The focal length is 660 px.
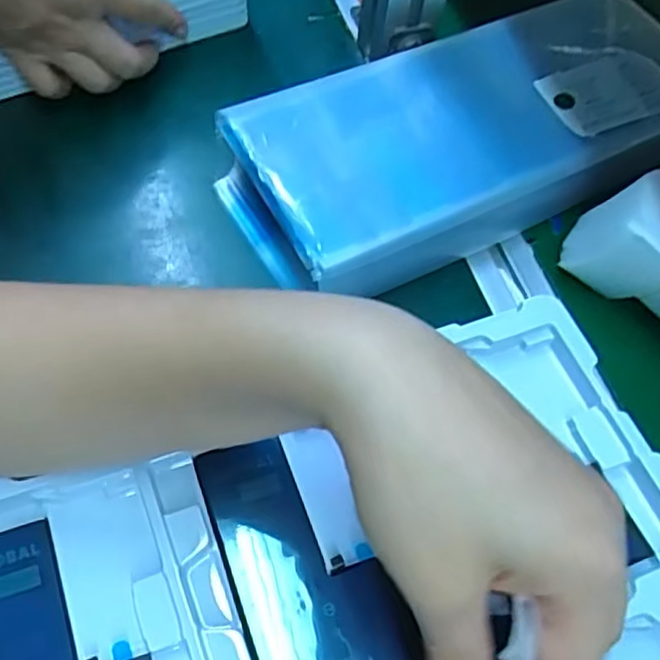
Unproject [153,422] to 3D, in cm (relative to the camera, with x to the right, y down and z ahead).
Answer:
(-6.1, 3.2, 22.5)

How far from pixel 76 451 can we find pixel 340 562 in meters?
0.115

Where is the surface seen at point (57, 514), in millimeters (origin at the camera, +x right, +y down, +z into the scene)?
(-116, 79, 272)

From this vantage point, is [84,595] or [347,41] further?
[347,41]

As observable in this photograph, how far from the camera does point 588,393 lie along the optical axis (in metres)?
0.311

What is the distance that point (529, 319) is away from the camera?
32.4 centimetres

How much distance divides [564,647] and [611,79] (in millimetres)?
360

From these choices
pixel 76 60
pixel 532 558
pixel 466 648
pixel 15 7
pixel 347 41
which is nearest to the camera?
pixel 532 558

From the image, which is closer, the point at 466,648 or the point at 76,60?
the point at 466,648

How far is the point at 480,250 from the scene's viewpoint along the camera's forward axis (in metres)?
0.401

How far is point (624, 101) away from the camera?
0.418 m

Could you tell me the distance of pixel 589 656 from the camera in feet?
0.620

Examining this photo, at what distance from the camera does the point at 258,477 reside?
28.1 cm

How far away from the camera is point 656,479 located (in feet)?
0.944

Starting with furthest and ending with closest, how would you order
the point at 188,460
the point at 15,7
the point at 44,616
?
the point at 15,7
the point at 188,460
the point at 44,616

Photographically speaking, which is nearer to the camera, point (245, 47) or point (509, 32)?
point (509, 32)

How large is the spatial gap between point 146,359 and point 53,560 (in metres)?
0.107

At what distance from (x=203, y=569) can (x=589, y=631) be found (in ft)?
0.485

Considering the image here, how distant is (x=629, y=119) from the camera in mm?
413

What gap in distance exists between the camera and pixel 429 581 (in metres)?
0.181

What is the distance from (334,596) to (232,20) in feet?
1.316

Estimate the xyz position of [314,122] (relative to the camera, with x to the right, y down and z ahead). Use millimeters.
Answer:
(-9, -119, 396)

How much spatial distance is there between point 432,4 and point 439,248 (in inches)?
6.80
